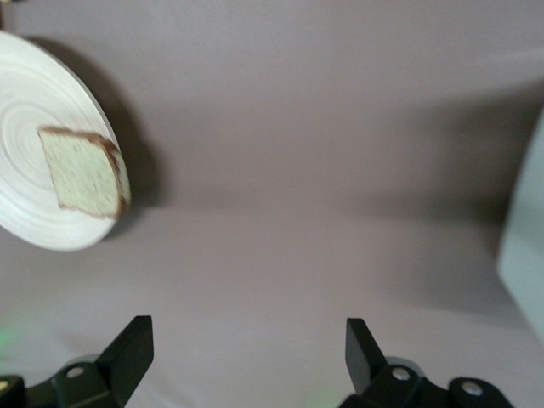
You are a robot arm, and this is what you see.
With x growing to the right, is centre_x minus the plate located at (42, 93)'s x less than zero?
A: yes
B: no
B
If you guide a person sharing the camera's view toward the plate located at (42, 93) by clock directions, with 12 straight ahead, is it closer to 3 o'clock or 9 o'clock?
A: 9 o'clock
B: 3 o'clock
A
